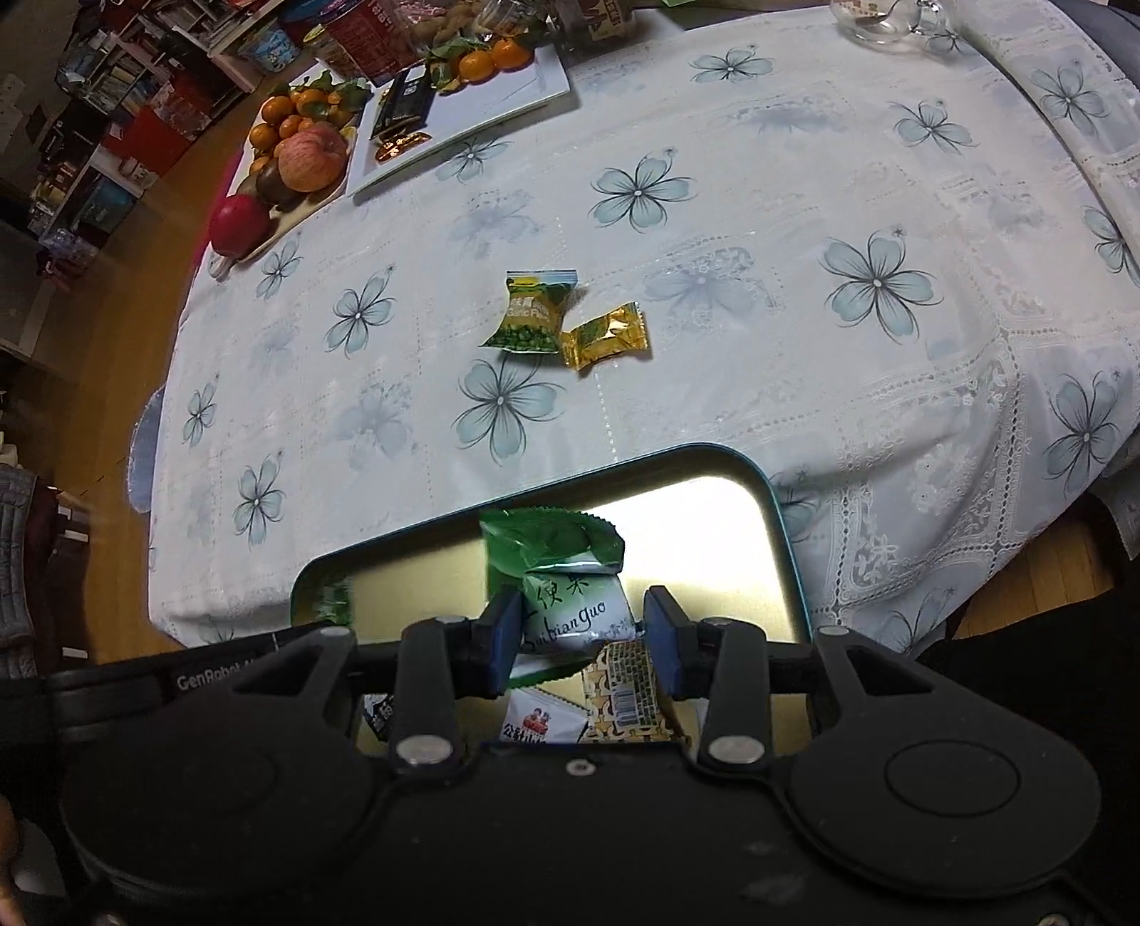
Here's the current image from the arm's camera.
**Could you check which is nearer to the camera, the fruit tray at [299, 156] or the green pea packet at [534, 313]?**
green pea packet

**open gripper how much for the gold candy at [605, 335]? Use meters. A rough figure will do. Just the number.**
0.03

**Which is closest to the camera between the white tray at [499, 92] and the green-and-white packet at [570, 605]?**
green-and-white packet

